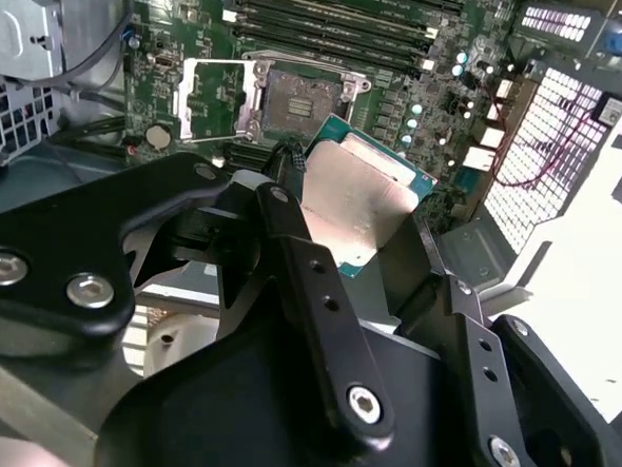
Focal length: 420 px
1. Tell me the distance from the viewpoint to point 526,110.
30.1 cm
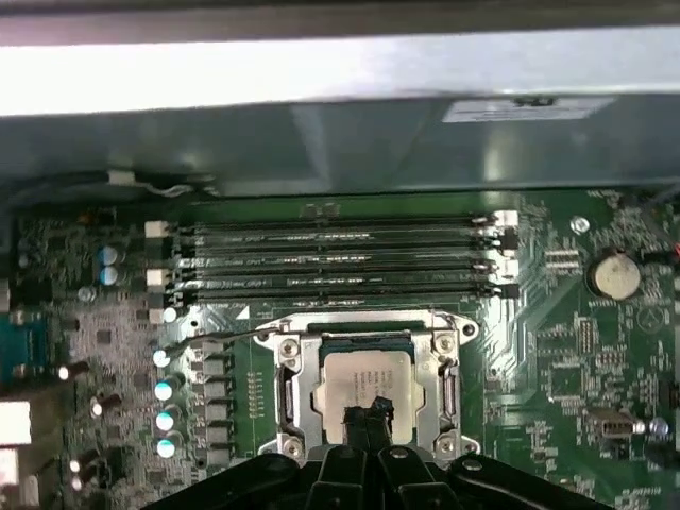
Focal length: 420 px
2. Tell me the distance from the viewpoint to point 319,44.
4.3 cm
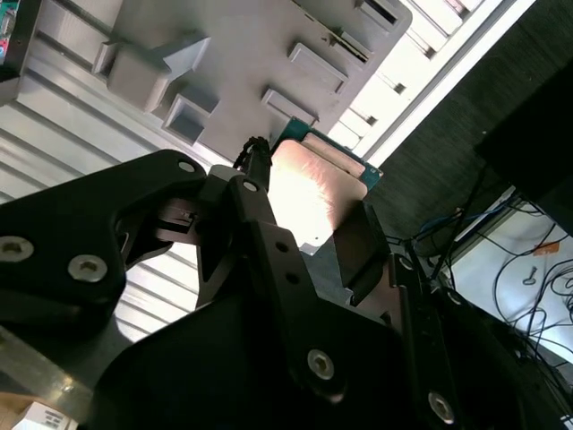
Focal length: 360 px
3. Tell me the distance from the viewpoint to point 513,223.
123.9 cm
